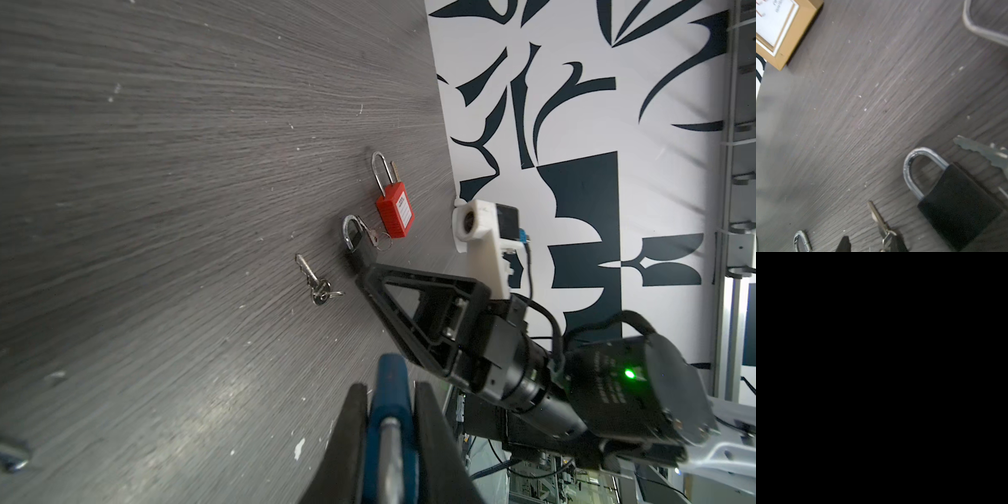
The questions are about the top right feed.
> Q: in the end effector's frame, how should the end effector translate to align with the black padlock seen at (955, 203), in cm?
Right by 4.0 centimeters; up by 2.8 centimeters
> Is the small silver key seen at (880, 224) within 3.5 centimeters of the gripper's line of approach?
Yes
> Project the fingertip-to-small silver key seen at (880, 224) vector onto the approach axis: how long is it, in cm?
Approximately 2.9 centimeters
